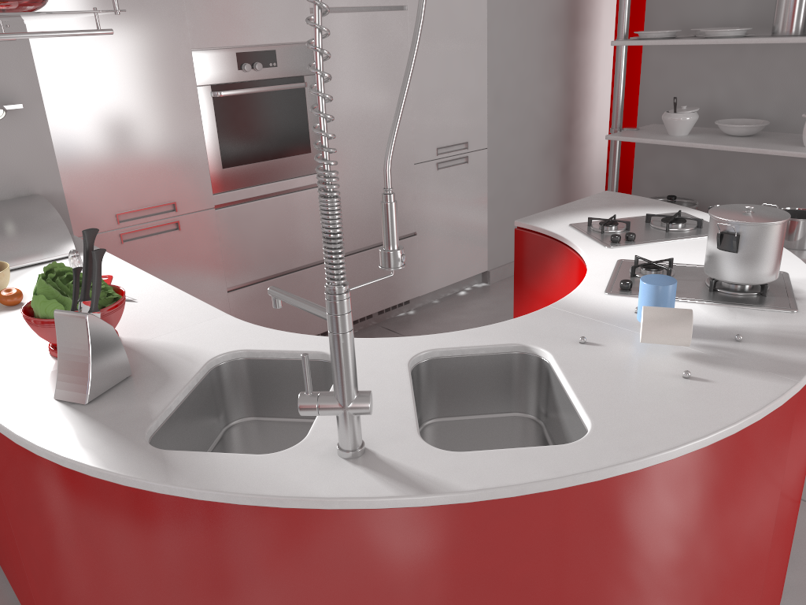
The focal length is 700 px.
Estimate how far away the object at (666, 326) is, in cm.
151.2
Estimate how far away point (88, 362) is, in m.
1.411
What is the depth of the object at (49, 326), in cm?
167.8
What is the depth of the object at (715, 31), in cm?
379.1
